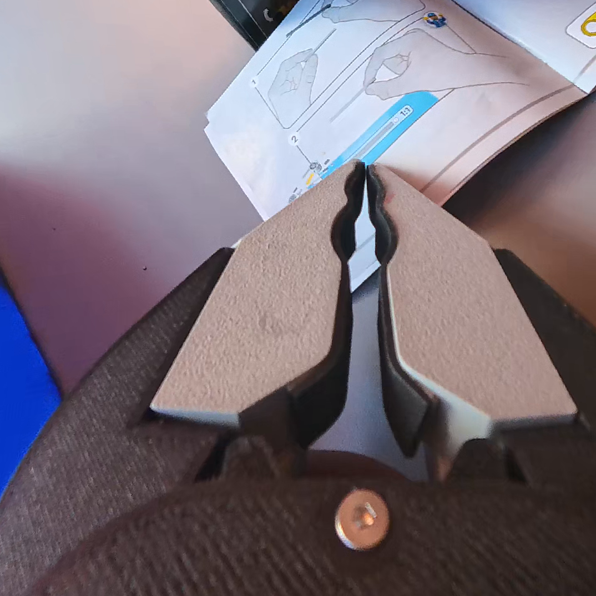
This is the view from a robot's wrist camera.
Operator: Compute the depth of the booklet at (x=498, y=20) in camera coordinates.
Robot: 14.2 centimeters
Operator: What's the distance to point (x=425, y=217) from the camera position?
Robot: 10.0 centimeters
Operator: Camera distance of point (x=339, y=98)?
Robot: 15.3 centimeters
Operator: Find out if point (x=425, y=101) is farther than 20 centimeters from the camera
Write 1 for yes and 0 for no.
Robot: 0
